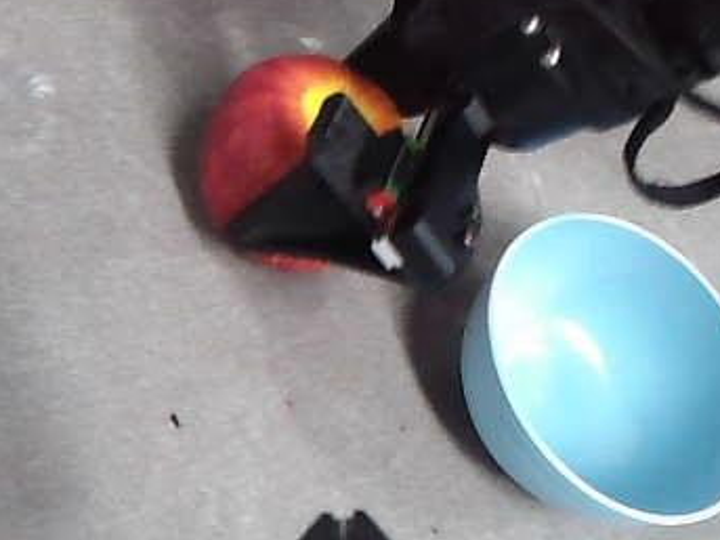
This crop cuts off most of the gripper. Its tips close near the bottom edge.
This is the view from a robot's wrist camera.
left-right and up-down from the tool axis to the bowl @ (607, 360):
right: 0.112 m and down: 0.094 m
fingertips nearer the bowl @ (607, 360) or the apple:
apple
